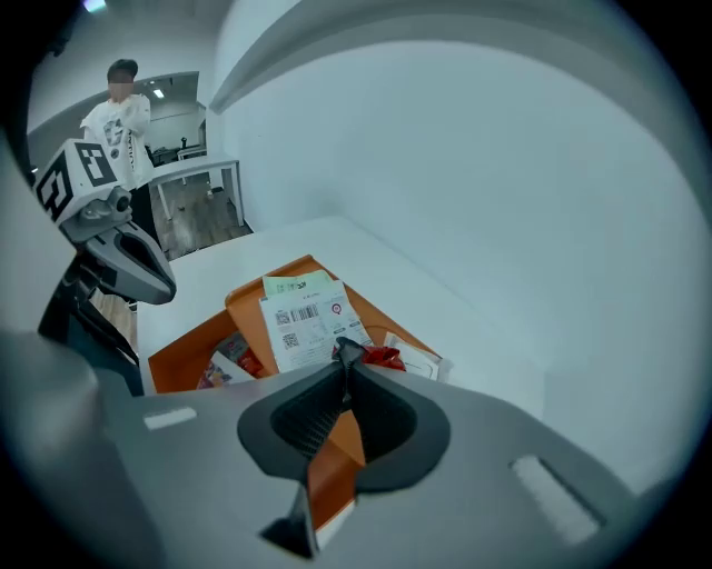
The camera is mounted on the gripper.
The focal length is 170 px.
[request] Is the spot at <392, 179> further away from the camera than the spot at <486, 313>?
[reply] yes
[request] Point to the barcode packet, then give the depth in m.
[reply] <299, 323>, 0.16 meters
